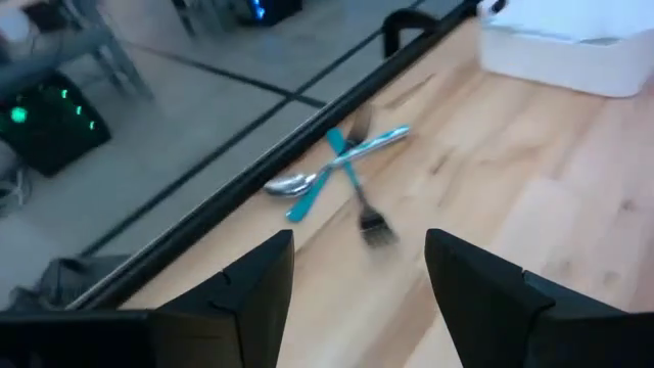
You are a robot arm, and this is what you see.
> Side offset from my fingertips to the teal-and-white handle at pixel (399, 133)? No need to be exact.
right 7 centimeters
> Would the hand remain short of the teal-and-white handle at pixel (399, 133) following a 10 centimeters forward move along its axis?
yes
